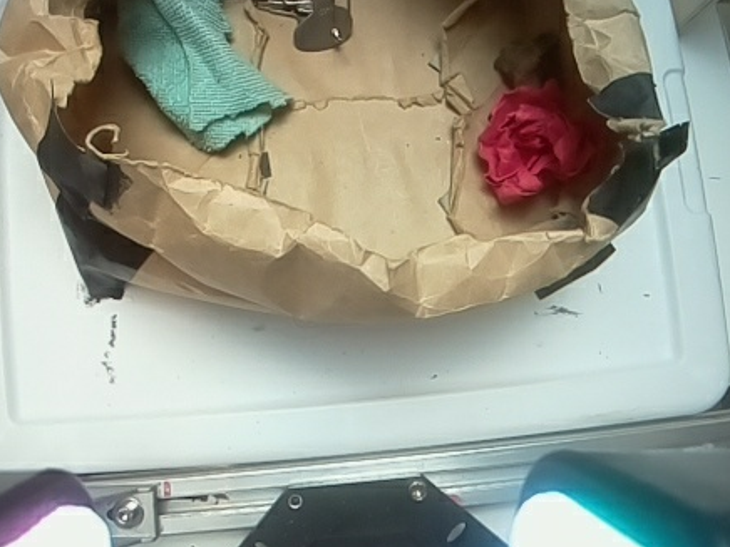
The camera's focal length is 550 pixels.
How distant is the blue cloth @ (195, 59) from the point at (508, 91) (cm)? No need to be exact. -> roughly 17 centimeters
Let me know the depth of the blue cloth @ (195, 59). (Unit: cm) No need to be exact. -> roughly 29 centimeters
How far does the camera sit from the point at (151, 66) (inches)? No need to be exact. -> roughly 12 inches
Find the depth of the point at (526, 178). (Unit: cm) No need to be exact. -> roughly 31 centimeters
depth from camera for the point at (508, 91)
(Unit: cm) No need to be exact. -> roughly 32 centimeters
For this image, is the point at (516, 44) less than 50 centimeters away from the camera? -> yes
